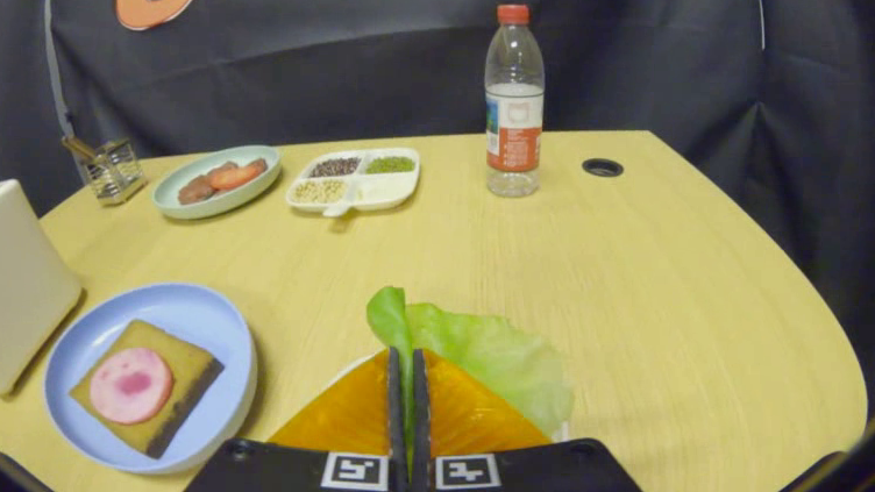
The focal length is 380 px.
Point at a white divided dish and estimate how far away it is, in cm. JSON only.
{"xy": [354, 180], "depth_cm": 48.4}
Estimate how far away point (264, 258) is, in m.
0.361
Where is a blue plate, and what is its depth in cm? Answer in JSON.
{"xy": [214, 319], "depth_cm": 25.4}
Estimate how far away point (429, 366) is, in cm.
12.5
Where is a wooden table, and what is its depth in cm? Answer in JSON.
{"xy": [656, 290], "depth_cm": 24.9}
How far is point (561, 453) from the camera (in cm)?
6.0
